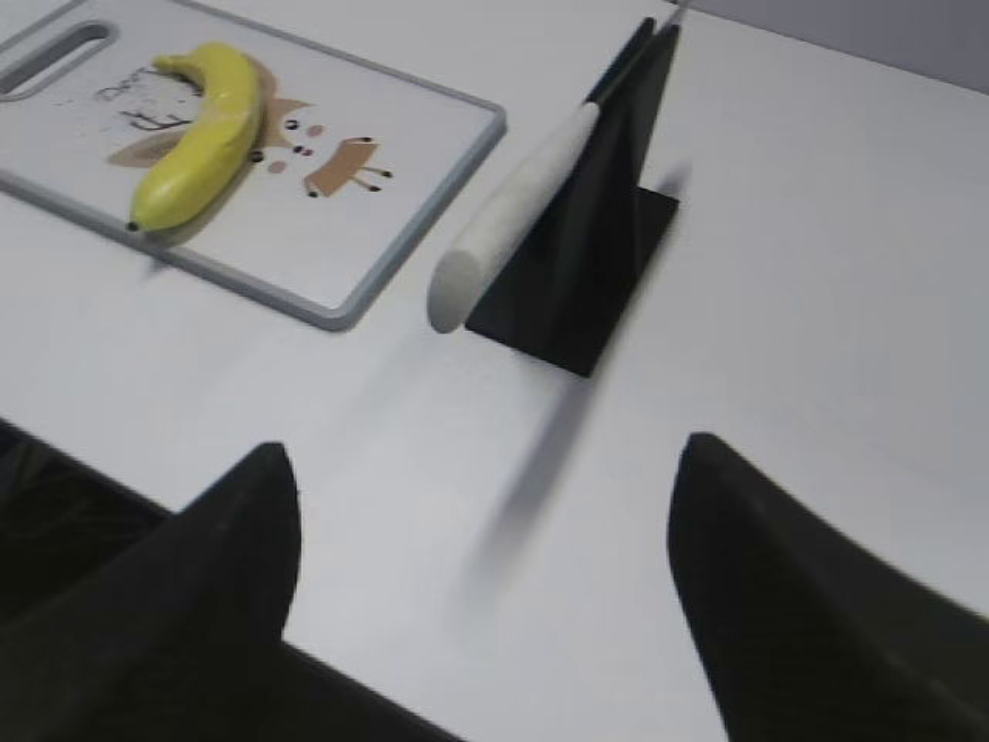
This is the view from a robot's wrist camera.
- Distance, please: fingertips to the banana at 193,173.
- 39.2 cm
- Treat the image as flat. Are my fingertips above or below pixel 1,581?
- above
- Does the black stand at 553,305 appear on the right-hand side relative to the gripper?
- yep
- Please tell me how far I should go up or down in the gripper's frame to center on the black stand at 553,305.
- down by 7.5 cm
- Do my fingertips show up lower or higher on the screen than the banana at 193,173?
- lower
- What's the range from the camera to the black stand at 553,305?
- 40.1 cm
